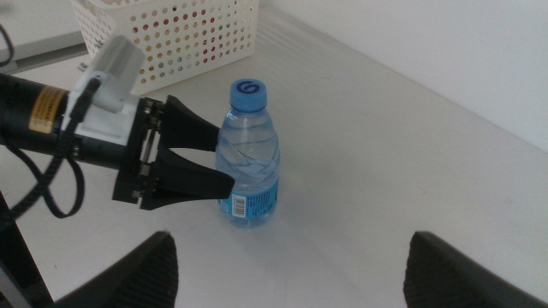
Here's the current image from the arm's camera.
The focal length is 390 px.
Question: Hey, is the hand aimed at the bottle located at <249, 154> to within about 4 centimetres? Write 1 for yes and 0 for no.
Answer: 0

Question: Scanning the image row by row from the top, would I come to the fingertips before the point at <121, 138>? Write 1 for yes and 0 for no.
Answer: 0

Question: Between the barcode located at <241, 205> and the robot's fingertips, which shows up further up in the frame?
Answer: the barcode located at <241, 205>

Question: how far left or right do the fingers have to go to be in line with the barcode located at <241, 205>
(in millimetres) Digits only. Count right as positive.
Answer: -40

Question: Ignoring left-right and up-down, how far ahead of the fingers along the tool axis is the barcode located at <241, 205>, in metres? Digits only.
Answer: 0.242

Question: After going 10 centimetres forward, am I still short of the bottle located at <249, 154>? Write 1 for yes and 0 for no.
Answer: 1

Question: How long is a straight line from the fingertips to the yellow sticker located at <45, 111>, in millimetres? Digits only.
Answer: 238

